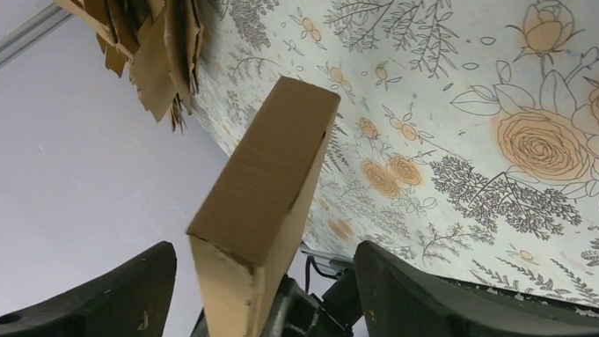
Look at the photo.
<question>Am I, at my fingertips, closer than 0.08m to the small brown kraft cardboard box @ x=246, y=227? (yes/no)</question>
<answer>yes</answer>
